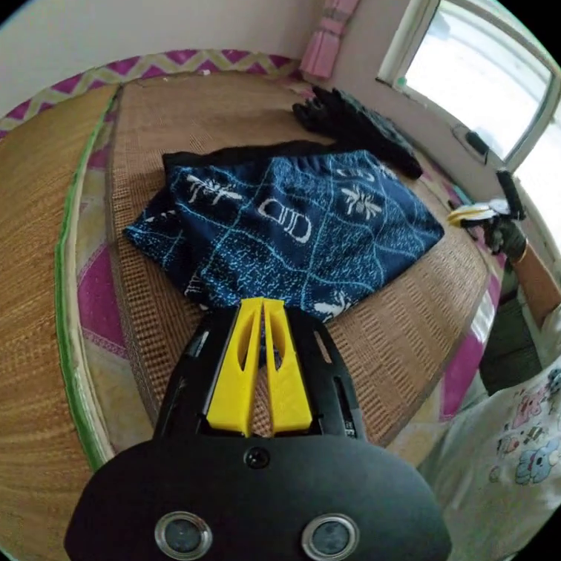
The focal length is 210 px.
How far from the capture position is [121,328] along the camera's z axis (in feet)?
0.68

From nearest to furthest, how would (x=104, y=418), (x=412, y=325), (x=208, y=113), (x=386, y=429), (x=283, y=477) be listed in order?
(x=283, y=477) → (x=104, y=418) → (x=386, y=429) → (x=412, y=325) → (x=208, y=113)

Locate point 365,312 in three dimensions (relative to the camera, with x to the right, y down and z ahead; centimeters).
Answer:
(12.9, 4.7, 30.2)

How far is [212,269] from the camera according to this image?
245 mm

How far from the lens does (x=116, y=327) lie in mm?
205

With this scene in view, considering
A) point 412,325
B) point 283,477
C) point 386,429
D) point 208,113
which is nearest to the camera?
point 283,477

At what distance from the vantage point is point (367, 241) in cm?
35.1

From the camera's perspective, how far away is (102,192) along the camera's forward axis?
0.29 metres

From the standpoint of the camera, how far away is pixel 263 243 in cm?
27.7

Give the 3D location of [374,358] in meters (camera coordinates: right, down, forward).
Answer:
(0.136, 0.107, 0.269)

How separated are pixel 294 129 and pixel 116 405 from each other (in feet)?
2.67

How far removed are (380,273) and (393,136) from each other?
26.21 inches

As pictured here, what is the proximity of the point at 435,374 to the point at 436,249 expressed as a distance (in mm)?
333

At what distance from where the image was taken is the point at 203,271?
24.3 centimetres

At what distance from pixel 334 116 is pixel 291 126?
14.8 centimetres

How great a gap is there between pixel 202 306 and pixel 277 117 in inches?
29.60

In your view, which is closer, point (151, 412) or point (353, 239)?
point (151, 412)

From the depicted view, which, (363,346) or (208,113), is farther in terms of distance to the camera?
(208,113)

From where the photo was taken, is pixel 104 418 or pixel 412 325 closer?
pixel 104 418

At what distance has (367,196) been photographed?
39.5 cm

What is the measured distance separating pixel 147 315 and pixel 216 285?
0.09 metres

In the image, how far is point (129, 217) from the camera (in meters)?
0.27

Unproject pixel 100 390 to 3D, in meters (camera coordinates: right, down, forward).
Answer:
(-0.210, 0.125, 0.165)
